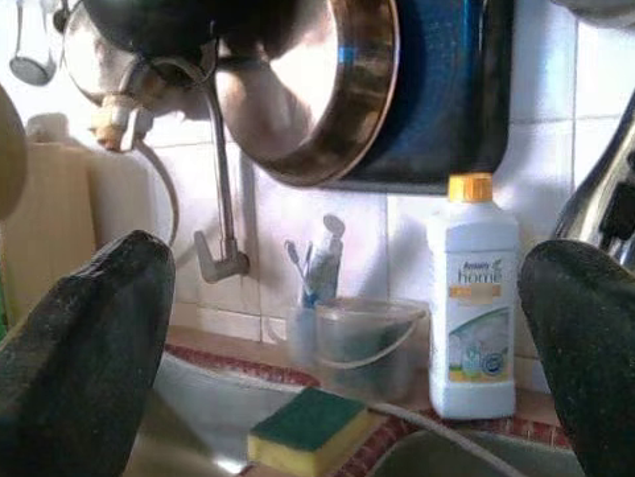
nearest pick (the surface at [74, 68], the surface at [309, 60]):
The surface at [309, 60]
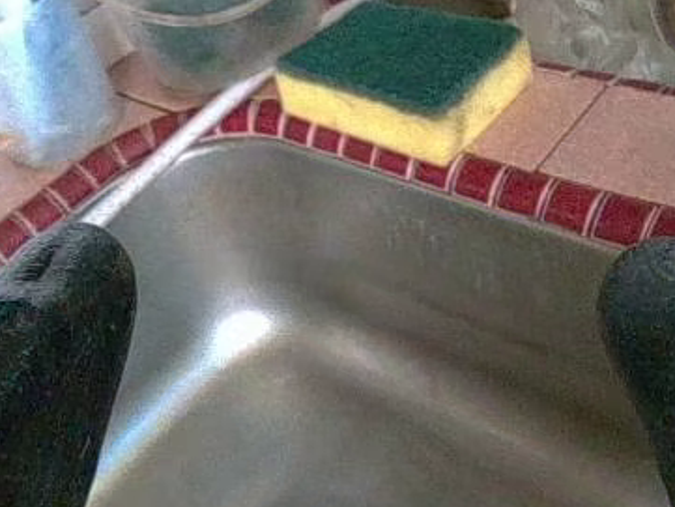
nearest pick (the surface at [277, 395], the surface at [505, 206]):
The surface at [505, 206]
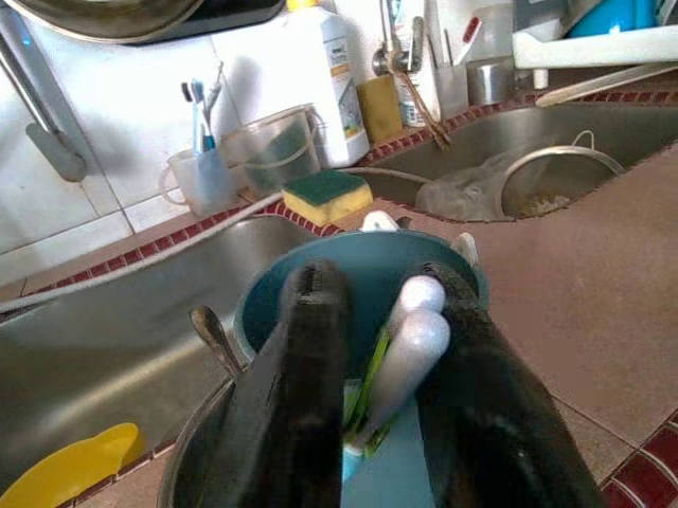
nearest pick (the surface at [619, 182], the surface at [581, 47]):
The surface at [619, 182]
